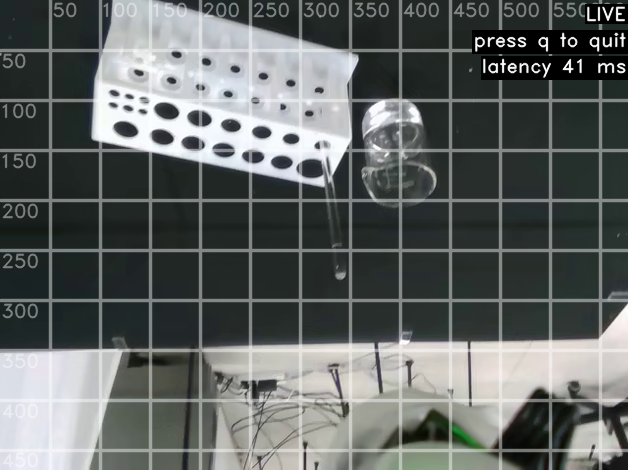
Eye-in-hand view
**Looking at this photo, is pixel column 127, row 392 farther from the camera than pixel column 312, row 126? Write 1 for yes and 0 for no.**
1

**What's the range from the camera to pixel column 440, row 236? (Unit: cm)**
It's 82.6 cm away.

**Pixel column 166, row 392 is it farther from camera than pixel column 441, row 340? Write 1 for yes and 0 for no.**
1

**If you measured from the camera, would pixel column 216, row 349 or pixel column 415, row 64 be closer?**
I'd say pixel column 415, row 64.

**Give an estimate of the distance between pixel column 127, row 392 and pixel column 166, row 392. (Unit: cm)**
Looks like 15.6 cm.

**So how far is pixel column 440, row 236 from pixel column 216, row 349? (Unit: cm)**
Looks like 202.0 cm.

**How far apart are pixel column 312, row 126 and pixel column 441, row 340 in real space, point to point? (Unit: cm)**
Approximately 63.5 cm.

